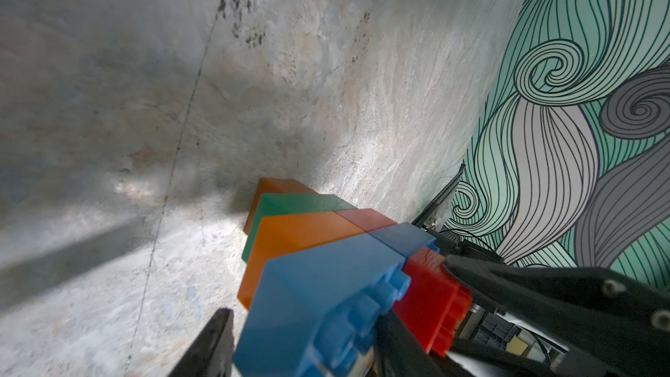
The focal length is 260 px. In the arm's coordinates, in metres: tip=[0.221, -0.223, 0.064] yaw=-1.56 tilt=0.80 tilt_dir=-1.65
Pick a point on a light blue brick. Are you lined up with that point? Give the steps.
Light blue brick: pixel (316, 295)
Going straight down, the gripper lands at: (218, 234)
Error right in the picture: about -0.007 m, after correcting for the viewing angle (in raw pixels, the point is right of the landing spot)
Error up in the picture: about 0.031 m, after correcting for the viewing angle (in raw pixels, the point is below the landing spot)
Picture right, in the arm's axes = (cos(yaw), sin(yaw)) = (cos(-1.56), sin(-1.56)) = (0.011, -1.000)
Picture up, in the arm's axes = (-sin(yaw), cos(yaw)) = (1.000, 0.011)
Move = error right * picture right + error up * picture up = -0.007 * (0.011, -1.000) + 0.031 * (1.000, 0.011) = (0.031, 0.007) m
Goal = tip + move = (0.221, -0.223) + (0.031, 0.007) = (0.252, -0.216) m
Distance to move = sqrt(0.031^2 + 0.007^2) = 0.032 m
Lined up (within 0.02 m)? 0.032 >= 0.02, so no
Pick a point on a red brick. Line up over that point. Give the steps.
Red brick: pixel (431, 306)
Going straight down, the gripper lands at: (218, 234)
Error right in the picture: about 0.039 m
Error up in the picture: about -0.002 m
Picture right, in the arm's axes = (cos(yaw), sin(yaw)) = (cos(-1.56), sin(-1.56)) = (0.011, -1.000)
Picture up, in the arm's axes = (-sin(yaw), cos(yaw)) = (1.000, 0.011)
Move = error right * picture right + error up * picture up = 0.039 * (0.011, -1.000) + (-0.002) * (1.000, 0.011) = (-0.002, -0.039) m
Goal = tip + move = (0.221, -0.223) + (-0.002, -0.039) = (0.219, -0.262) m
Distance to move = sqrt((-0.002)^2 + (-0.039)^2) = 0.039 m
Lined up before the move (within 0.02 m)? 0.039 >= 0.02, so no
